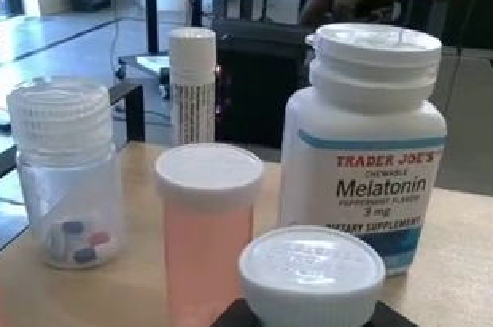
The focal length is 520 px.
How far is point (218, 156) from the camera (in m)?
0.132
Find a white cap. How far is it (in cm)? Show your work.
Position in the image: (314, 270)
Opposite edges: (240, 278), (384, 278)
Size in the image = 384 − 240 = 144 px
True size ≈ 2.5 cm
Distance = focal length × true size ÷ size in the image = 520 × 2.5 ÷ 144 = 9.0 cm
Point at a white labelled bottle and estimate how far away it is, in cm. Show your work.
Position in the image: (193, 40)
Opposite edges: (170, 86), (213, 86)
Size in the image = 213 − 170 = 43 px
True size ≈ 1.7 cm
Distance = focal length × true size ÷ size in the image = 520 × 1.7 ÷ 43 = 20.6 cm
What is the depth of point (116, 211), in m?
0.189
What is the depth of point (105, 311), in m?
0.169
